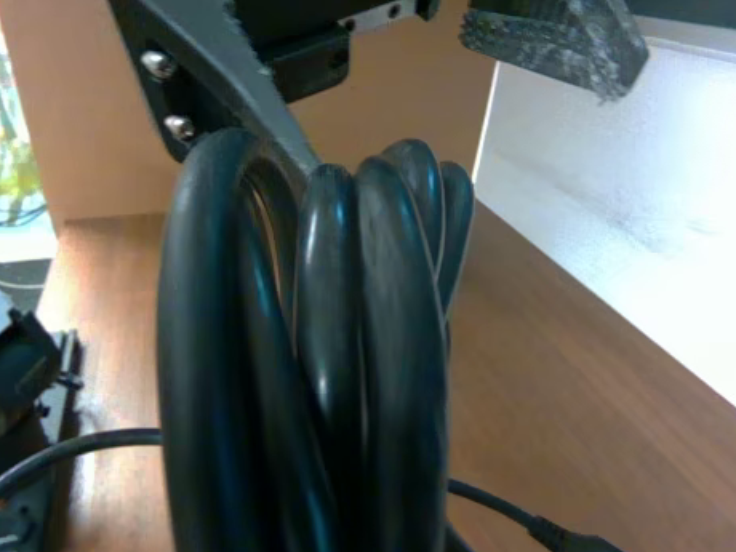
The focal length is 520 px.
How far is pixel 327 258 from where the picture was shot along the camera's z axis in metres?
0.073

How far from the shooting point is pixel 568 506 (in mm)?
499

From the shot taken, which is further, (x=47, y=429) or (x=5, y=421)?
(x=47, y=429)

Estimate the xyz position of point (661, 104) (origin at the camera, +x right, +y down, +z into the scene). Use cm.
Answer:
(38.5, -22.5, 69.0)

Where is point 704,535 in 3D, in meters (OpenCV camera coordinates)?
(0.308, 0.237, 0.488)

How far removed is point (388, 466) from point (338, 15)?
0.159m

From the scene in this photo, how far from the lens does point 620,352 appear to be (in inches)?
27.96

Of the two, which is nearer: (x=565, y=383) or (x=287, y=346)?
(x=287, y=346)

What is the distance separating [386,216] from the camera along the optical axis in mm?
73

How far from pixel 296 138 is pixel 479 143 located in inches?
40.52

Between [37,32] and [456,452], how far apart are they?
805mm

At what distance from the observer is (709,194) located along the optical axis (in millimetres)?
643

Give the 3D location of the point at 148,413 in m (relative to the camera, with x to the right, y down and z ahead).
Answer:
(-0.233, 0.146, 0.541)

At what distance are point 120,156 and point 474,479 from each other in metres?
0.742

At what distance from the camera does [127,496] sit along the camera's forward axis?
0.457m

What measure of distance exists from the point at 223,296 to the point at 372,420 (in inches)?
1.01

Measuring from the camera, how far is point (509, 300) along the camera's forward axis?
2.619 feet

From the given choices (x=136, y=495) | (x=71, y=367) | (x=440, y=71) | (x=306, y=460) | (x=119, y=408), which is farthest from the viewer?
(x=440, y=71)

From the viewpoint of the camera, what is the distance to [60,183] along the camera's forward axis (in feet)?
2.784

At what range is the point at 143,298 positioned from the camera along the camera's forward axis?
711 millimetres

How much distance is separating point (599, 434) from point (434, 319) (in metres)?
0.591

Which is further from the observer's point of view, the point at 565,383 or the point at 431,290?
the point at 565,383

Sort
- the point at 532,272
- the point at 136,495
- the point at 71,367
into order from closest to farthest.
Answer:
1. the point at 136,495
2. the point at 71,367
3. the point at 532,272
